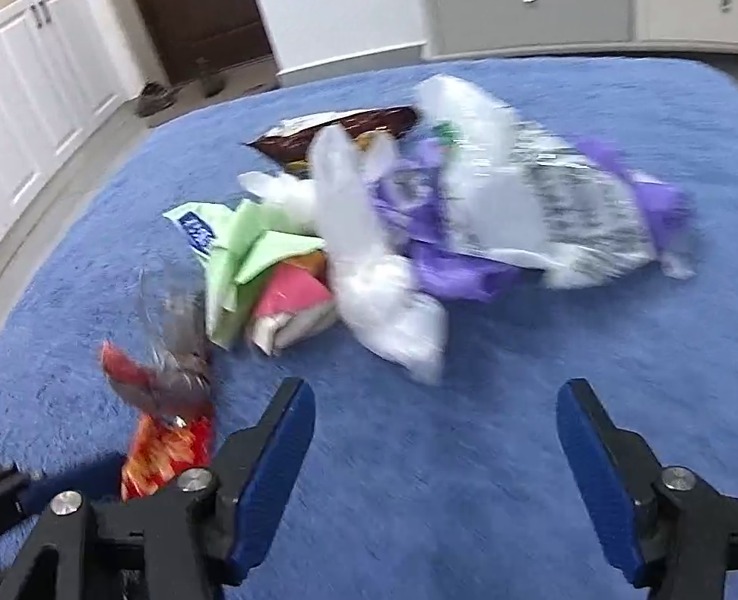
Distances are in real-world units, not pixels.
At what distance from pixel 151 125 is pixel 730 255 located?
237.9 centimetres

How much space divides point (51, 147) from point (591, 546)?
2366mm

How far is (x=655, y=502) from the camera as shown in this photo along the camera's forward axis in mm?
65

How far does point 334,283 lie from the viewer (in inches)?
7.37

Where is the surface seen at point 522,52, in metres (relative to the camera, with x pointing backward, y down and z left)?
(-1.169, -0.722, -0.430)

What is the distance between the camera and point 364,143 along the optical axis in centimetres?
28.0

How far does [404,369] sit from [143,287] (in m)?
0.19

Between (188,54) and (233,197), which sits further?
(188,54)

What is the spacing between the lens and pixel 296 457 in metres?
0.11

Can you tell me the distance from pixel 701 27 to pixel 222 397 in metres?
1.54

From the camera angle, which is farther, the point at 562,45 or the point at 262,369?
the point at 562,45

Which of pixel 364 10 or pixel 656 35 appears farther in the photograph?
pixel 364 10

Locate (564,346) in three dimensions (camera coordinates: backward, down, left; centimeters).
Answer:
(-16.8, 1.9, -7.5)

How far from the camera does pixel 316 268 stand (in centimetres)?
19.5

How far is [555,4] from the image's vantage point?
1030 mm

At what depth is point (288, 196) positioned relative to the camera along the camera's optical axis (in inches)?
8.68

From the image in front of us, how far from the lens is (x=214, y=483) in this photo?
8.0cm

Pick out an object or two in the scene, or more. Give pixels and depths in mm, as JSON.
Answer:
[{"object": "red wrapper", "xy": [163, 446], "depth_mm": 175}, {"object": "cloth", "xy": [482, 461], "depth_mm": 150}, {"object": "white bag", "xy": [383, 287], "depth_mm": 174}]
